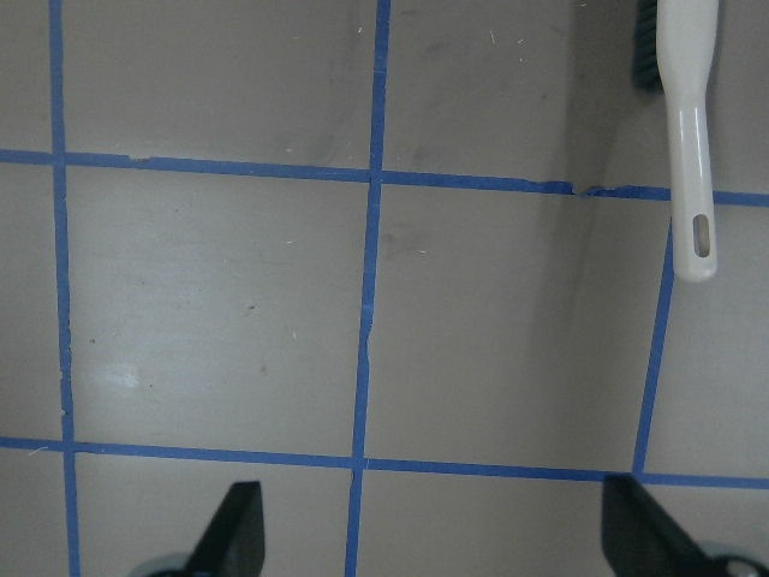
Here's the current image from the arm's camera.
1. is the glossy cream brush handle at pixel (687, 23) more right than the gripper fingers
Yes
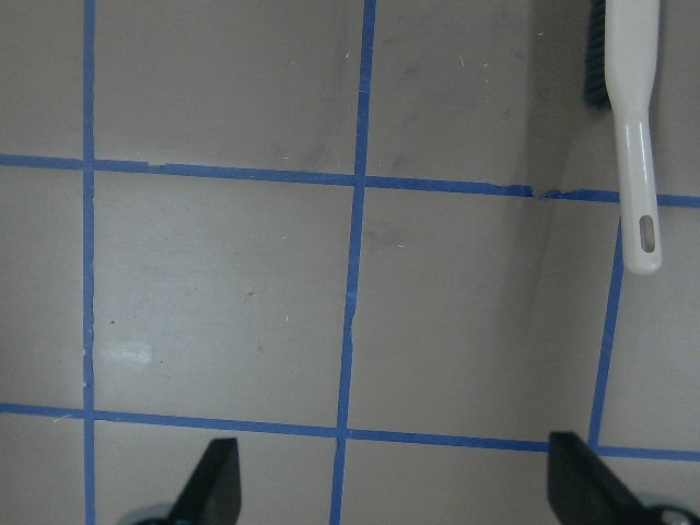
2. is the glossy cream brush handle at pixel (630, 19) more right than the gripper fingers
Yes
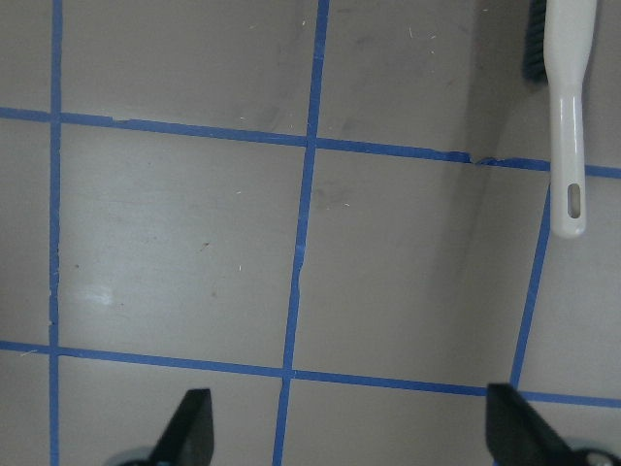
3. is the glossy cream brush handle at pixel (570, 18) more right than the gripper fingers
Yes
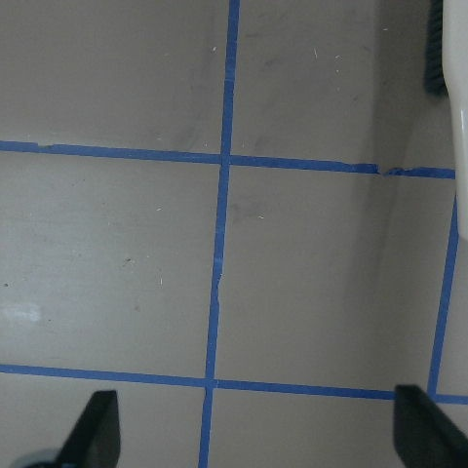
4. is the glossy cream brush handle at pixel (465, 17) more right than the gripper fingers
Yes
